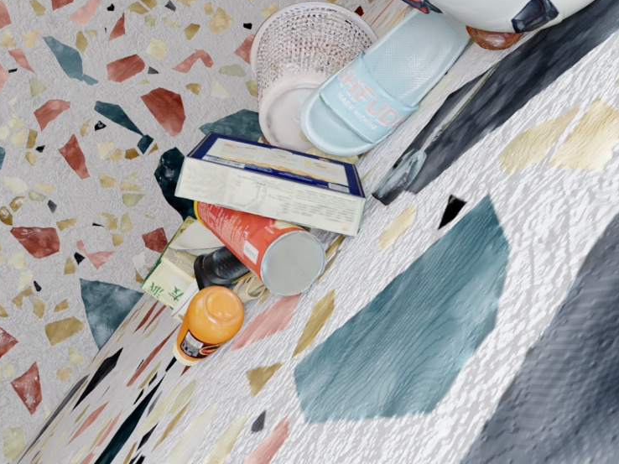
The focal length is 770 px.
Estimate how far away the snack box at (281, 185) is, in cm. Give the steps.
Edges: (182, 163), (365, 204)
Actual span parallel to the image plane ≈ 20.0 cm
Span in the image = √((365 − 182)² + (204 − 163)²) = 188 px
Distance = focal length × actual span / span in the image = 770 × 20.0 / 188 = 81.9 cm
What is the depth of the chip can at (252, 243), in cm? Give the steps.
Edges: (197, 201), (295, 294)
Actual span parallel to the image plane ≈ 14.6 cm
Span in the image = √((295 − 197)² + (294 − 201)²) = 135 px
Distance = focal length × actual span / span in the image = 770 × 14.6 / 135 = 83.3 cm
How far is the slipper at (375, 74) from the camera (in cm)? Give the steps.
Edges: (312, 144), (459, 24)
Actual span parallel to the image plane ≈ 22.7 cm
Span in the image = √((459 − 312)² + (144 − 24)²) = 190 px
Distance = focal length × actual span / span in the image = 770 × 22.7 / 190 = 92.0 cm
